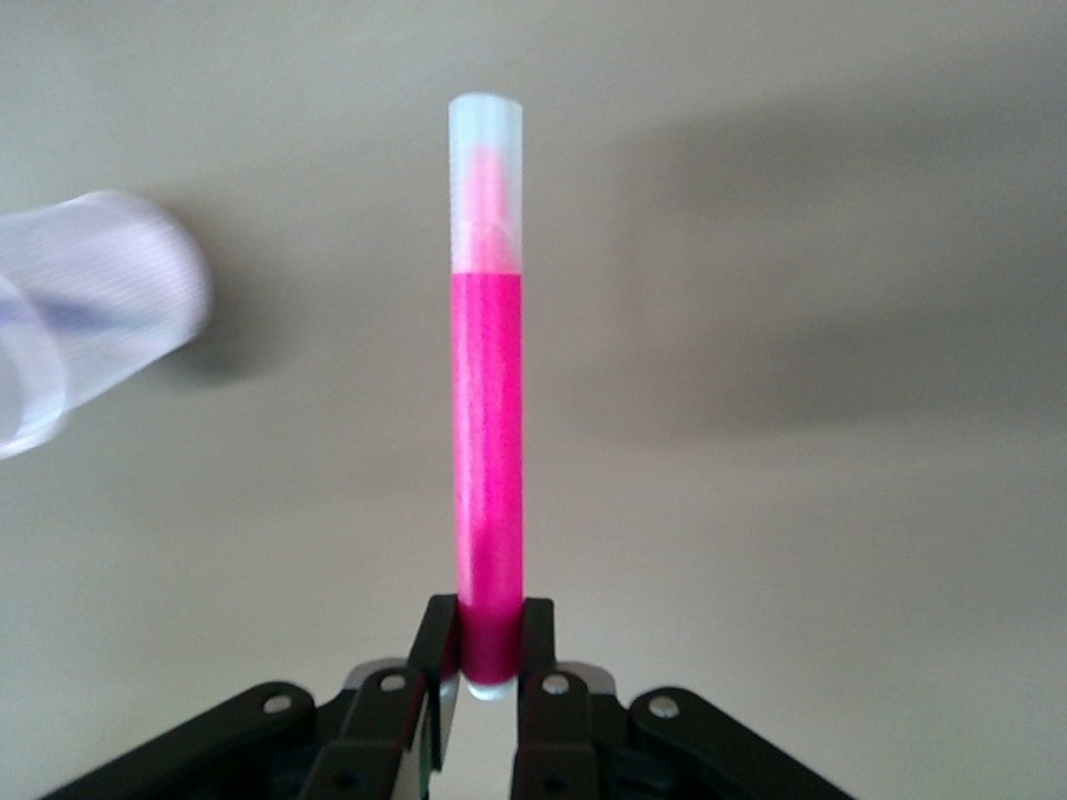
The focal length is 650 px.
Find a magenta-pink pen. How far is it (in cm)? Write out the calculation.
Pixel: (487, 417)
Edges: (485, 95), (490, 697)
Size in pixels = sqrt((490 - 485)**2 + (697 - 95)**2) = 602 px
Real size ~ 13.6 cm
Distance = focal length * real size / size in pixels = 650 * 13.6 / 602 = 14.7 cm
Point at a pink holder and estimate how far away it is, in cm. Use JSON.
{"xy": [84, 315], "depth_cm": 24.2}
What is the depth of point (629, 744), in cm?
10.8
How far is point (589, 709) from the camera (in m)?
0.11
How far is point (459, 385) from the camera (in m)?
0.15
